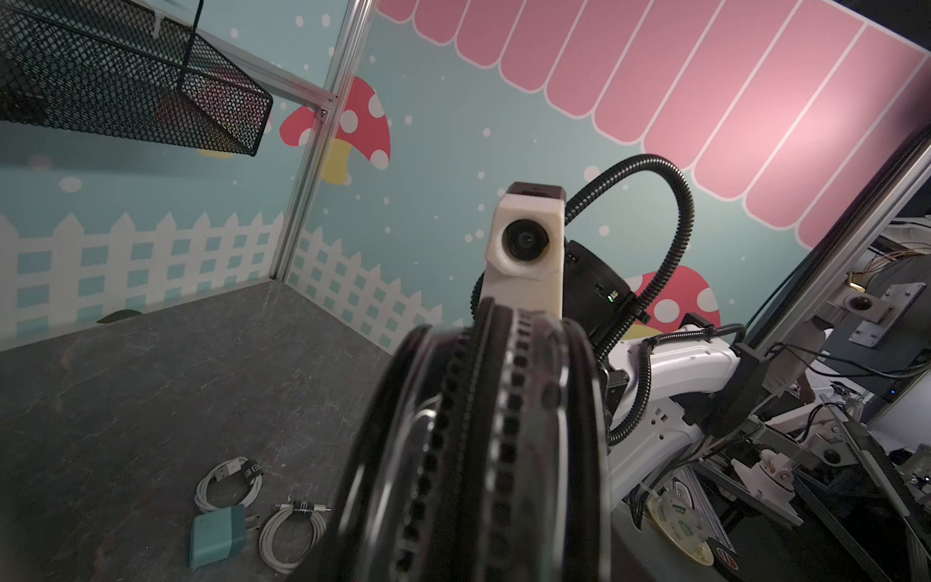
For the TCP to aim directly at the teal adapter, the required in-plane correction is 27.1 cm to the left and 29.3 cm down.
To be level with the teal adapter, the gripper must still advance 13.8 cm.
